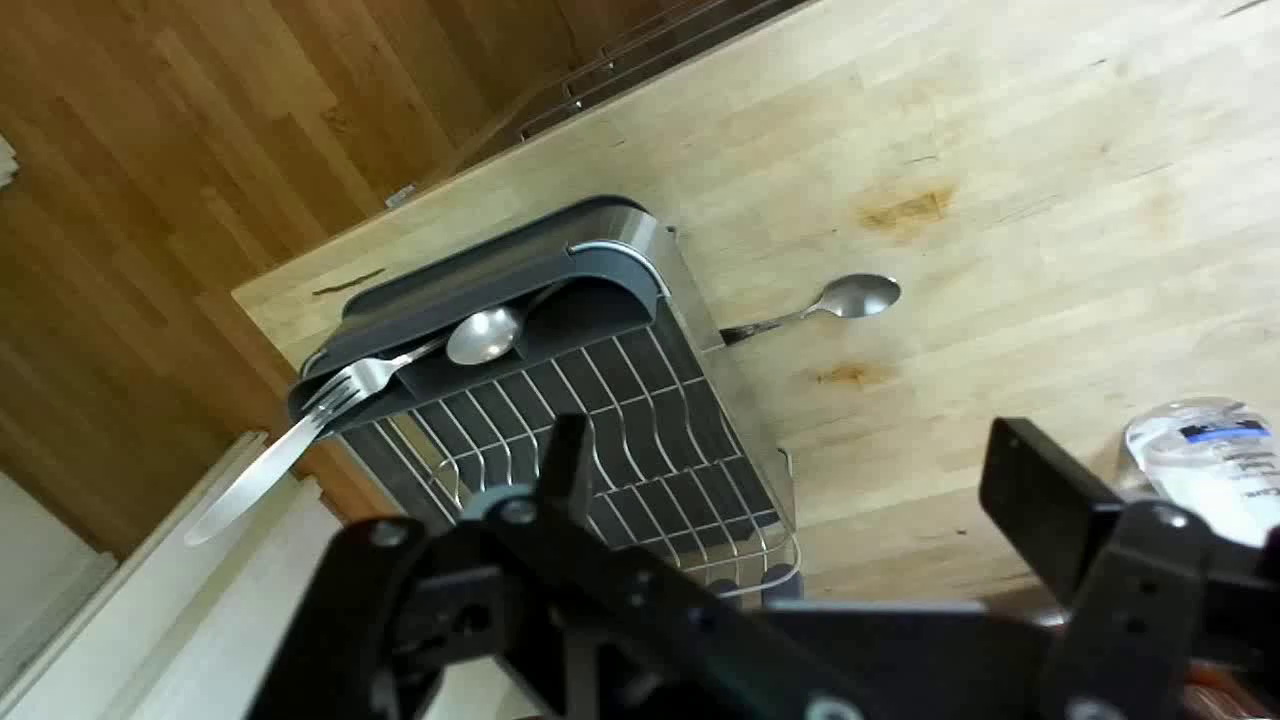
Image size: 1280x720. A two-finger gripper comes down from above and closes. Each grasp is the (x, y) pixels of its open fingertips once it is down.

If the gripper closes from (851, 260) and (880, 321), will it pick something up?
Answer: Yes

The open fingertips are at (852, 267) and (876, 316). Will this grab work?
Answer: Yes

